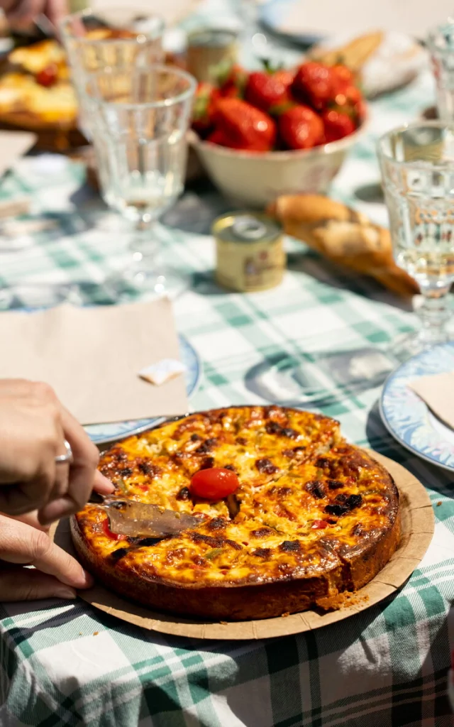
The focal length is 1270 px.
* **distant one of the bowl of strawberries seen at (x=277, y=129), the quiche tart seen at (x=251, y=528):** bowl of strawberries
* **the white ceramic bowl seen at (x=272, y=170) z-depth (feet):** 4
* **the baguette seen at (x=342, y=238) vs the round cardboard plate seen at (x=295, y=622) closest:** round cardboard plate
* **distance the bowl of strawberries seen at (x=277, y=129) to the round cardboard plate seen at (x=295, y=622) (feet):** 2
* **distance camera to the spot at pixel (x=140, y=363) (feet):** 3
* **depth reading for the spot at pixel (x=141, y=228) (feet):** 4
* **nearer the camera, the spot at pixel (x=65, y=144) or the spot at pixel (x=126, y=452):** spot at pixel (x=126, y=452)
